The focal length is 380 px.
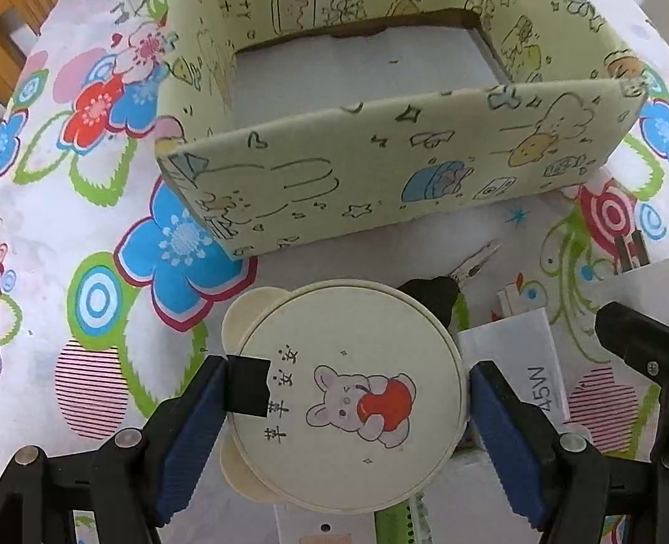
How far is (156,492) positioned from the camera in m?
0.06

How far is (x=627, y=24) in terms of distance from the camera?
0.831 feet

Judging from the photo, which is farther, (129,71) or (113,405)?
(129,71)

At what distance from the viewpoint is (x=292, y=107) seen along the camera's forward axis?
21.1 centimetres

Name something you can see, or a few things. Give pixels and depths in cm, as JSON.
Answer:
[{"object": "open cardboard box", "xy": [394, 163], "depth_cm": 12.8}, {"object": "round cream lid", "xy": [350, 398], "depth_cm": 11.0}]

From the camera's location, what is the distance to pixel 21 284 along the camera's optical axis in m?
0.20

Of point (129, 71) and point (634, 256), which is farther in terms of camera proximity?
point (129, 71)

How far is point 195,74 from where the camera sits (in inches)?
5.02

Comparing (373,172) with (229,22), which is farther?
(229,22)

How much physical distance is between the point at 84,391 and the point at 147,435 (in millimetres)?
149

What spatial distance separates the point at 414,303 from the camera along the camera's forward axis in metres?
0.12

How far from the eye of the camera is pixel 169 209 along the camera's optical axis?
207mm

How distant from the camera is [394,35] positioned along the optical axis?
0.23 meters

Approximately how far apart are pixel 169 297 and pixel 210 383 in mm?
108

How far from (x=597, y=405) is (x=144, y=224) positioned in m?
0.28

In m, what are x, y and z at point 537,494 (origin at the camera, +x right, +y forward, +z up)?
(0.042, 0.062, -0.047)

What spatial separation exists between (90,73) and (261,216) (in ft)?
0.83

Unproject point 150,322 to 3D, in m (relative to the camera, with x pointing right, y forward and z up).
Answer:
(-0.100, 0.190, -0.028)
